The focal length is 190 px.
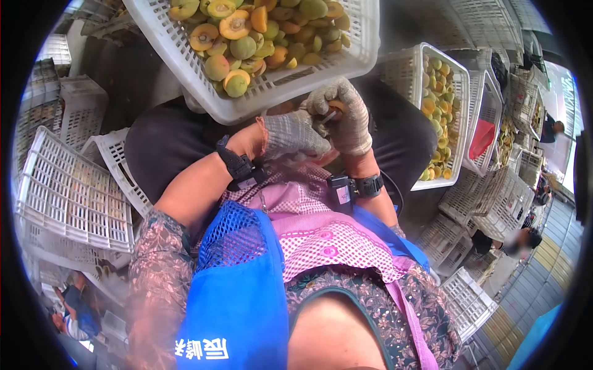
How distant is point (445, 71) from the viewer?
1.594 feet

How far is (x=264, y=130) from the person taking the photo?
24.6 cm

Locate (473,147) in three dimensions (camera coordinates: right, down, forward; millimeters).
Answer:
(804, -141, 591)

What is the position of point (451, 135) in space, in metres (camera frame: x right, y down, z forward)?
(0.659, -0.188, 0.614)

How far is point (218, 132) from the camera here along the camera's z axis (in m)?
0.317

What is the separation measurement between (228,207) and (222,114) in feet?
0.597

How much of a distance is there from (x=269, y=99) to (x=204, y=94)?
12.5 centimetres

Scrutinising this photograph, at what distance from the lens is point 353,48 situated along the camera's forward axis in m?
0.352

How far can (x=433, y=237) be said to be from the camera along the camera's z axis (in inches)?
41.59

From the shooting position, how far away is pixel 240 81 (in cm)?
32.7

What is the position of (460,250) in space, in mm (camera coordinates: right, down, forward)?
(1197, 539, 953)

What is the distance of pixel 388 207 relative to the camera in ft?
1.027

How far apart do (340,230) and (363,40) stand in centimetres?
37.4

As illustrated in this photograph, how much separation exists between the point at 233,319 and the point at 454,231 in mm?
1387

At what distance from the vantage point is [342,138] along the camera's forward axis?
28.6cm

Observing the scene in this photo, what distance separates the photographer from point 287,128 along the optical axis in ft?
0.844
